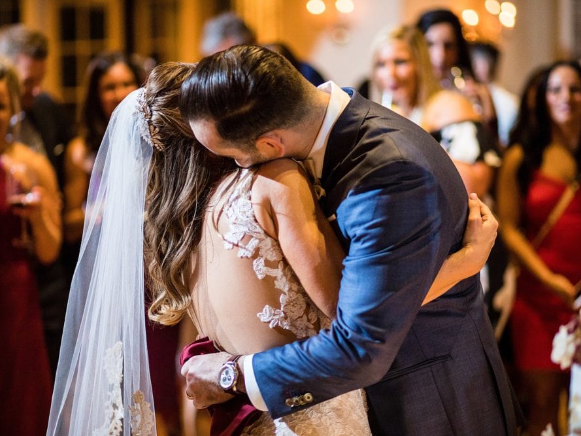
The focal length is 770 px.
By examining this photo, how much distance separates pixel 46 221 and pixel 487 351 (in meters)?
2.23

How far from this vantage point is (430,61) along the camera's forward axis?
3898 millimetres

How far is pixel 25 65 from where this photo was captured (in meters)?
4.34

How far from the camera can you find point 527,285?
384cm

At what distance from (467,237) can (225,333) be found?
0.63m

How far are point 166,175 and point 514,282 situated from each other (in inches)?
101

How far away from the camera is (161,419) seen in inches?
159

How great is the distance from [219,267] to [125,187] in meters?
0.40

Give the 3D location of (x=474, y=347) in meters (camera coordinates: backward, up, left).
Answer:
(-1.86, -0.31, -0.44)

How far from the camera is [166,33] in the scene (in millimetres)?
8269

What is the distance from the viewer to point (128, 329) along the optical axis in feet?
6.79

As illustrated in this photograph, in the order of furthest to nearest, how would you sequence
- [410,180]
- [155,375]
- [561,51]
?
[561,51], [155,375], [410,180]

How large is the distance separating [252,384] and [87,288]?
0.71 meters

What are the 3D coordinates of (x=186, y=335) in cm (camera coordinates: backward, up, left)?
(-417, -64, 56)

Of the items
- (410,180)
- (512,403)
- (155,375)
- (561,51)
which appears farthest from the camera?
(561,51)

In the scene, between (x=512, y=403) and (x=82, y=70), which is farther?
(x=82, y=70)

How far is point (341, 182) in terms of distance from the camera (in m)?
1.70

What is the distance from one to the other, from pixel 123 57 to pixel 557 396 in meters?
2.91

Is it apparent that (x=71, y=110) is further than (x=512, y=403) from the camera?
Yes

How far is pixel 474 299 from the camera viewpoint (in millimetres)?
1941

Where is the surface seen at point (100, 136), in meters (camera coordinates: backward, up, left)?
(-4.19, 0.45, 1.04)

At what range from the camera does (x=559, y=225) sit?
3783 millimetres

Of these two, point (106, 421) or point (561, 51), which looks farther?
point (561, 51)
